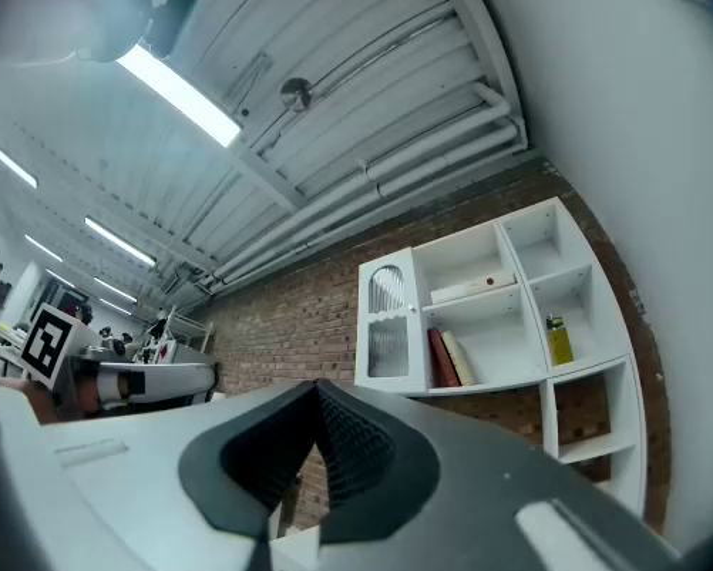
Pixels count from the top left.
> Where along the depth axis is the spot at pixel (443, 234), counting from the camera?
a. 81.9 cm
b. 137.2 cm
b
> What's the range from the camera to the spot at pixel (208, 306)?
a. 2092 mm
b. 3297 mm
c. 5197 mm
b
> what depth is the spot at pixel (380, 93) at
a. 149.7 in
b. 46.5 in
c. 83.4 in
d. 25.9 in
b
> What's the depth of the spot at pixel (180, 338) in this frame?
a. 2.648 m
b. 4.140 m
a
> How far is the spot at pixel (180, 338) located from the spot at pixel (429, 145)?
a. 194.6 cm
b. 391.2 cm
b
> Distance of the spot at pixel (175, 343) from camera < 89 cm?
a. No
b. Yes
a
